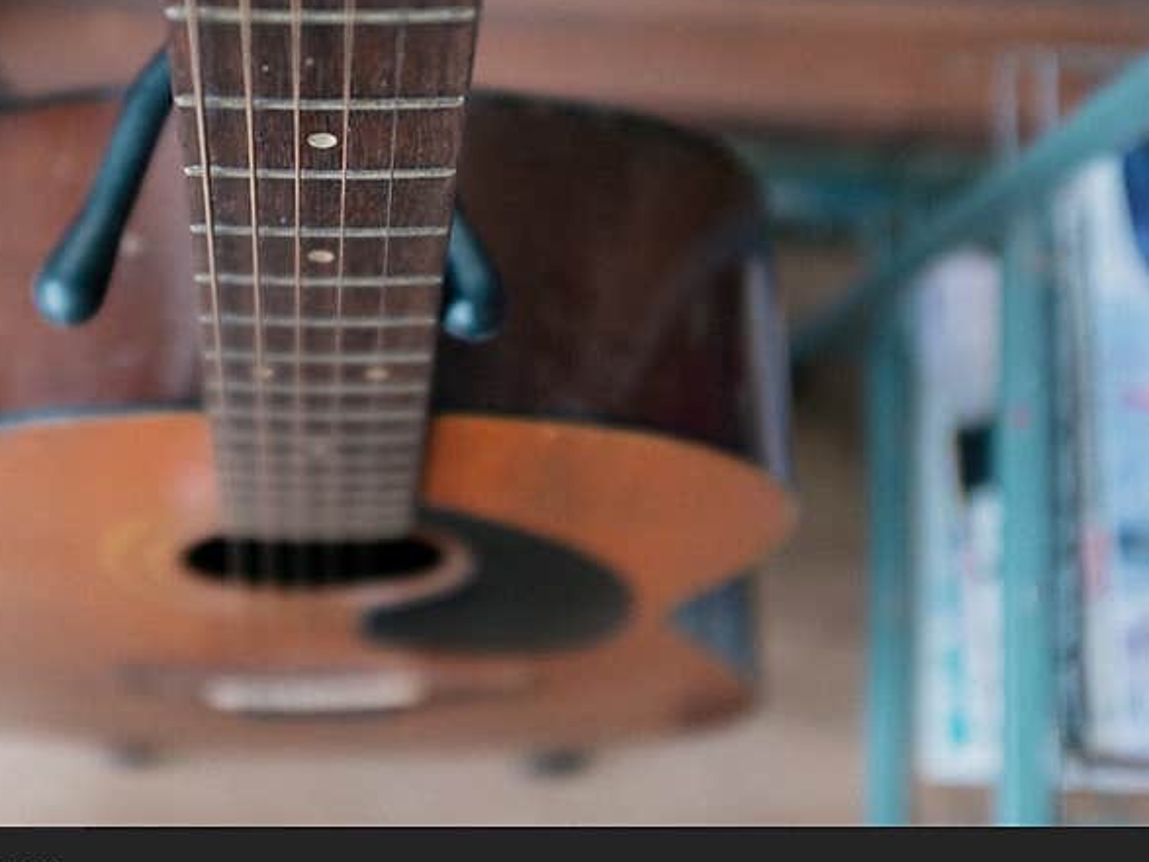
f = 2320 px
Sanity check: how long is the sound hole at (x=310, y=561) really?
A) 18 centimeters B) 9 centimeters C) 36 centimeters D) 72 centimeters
B
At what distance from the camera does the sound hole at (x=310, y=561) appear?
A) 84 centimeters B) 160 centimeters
A
